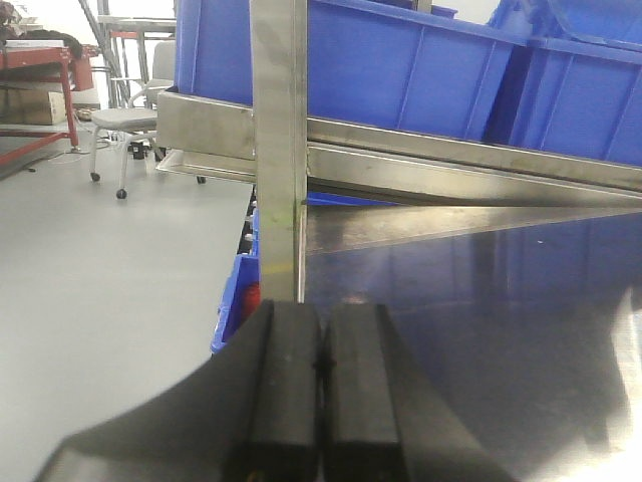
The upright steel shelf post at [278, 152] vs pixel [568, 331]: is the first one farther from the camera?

Yes

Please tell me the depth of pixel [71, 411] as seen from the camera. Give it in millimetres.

I'd estimate 1361 millimetres.

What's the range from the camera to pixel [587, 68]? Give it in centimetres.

Depth: 66.8 centimetres.

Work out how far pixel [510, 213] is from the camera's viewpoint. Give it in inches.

Roughly 24.8 inches from the viewpoint.

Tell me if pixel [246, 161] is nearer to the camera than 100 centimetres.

Yes

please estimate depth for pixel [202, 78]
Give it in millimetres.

684 millimetres, roughly.

